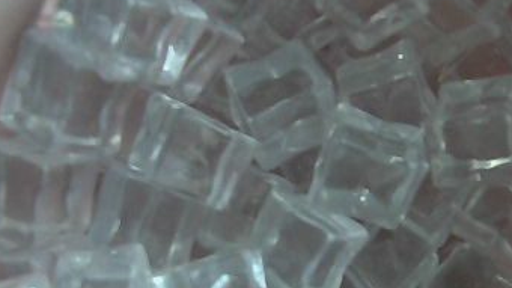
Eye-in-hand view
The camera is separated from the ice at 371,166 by 180 mm.
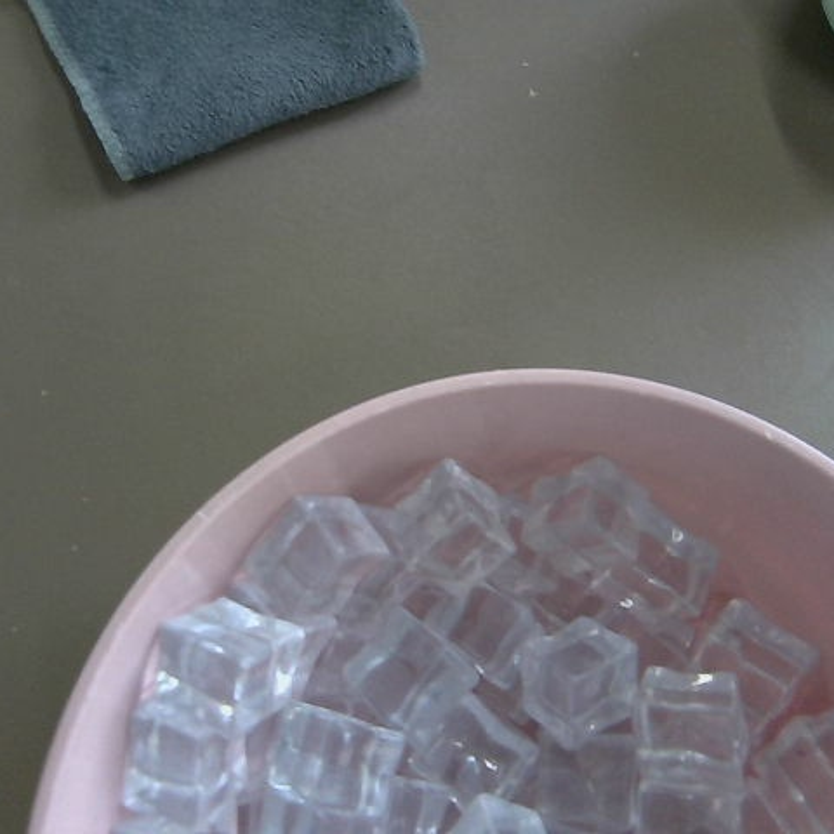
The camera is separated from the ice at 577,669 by 196 mm.
